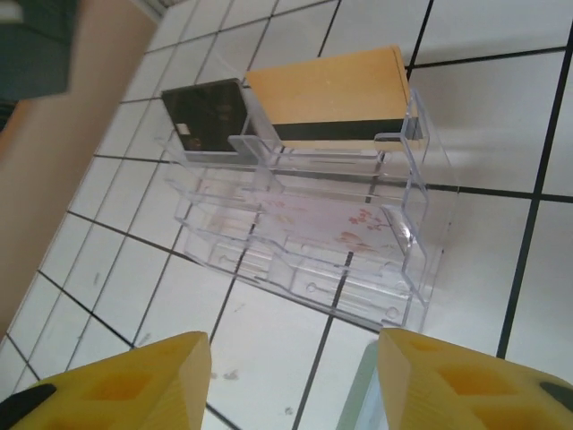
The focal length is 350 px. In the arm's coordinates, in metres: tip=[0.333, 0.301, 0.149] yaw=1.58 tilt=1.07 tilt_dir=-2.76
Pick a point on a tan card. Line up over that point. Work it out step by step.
Tan card: pixel (327, 90)
Where the gripper would land: (432, 378)
Error right in the image ~ 0.003 m
Error up in the image ~ 0.121 m
Image right, in the arm's axes = (cos(yaw), sin(yaw)) = (cos(1.58), sin(1.58)) = (-0.009, 1.000)
Image up, in the arm's axes = (-sin(yaw), cos(yaw)) = (-1.000, -0.009)
Move = error right * image right + error up * image up = 0.003 * (-0.009, 1.000) + 0.121 * (-1.000, -0.009) = (-0.121, 0.002) m
Target = tip + move = (0.333, 0.301) + (-0.121, 0.002) = (0.212, 0.303) m
Distance to move = sqrt((-0.121)**2 + 0.002**2) = 0.121 m
Lined up to begin with (within 0.02 m)? 0.121 >= 0.02, so no
